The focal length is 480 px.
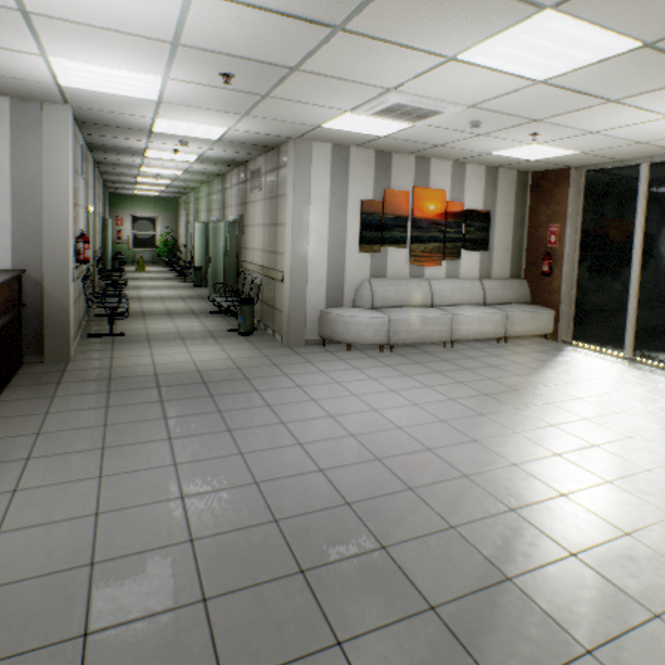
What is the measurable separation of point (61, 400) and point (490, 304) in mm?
6981

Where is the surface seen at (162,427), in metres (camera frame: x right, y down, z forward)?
(-1.51, 0.82, 4.60)

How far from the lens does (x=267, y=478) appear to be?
3.73 meters

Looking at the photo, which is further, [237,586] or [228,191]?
[228,191]

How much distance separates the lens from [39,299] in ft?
21.0

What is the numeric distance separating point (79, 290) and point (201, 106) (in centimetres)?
406

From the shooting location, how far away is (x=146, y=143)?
27.8ft

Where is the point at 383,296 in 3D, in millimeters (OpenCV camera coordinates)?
(882, -646, 8023)

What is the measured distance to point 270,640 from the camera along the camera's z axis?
233 cm

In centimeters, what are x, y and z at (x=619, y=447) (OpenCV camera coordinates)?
(265, 103, 433)

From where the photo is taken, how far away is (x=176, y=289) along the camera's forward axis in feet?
48.1

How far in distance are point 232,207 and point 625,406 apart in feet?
30.9

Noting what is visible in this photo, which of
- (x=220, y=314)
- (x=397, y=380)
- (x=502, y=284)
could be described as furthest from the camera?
(x=220, y=314)

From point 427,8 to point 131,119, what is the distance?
5.17m

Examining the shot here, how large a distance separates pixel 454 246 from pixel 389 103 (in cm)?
430

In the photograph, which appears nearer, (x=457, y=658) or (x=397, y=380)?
(x=457, y=658)

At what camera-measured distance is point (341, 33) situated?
10.7ft

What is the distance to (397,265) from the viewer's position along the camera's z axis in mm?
8311

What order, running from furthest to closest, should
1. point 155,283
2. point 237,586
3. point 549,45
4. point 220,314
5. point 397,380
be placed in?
point 155,283
point 220,314
point 397,380
point 549,45
point 237,586

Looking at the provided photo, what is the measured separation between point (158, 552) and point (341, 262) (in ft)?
18.5

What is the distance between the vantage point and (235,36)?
3.46 metres

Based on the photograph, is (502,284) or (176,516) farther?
(502,284)

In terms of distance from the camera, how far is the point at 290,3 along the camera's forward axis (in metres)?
2.87
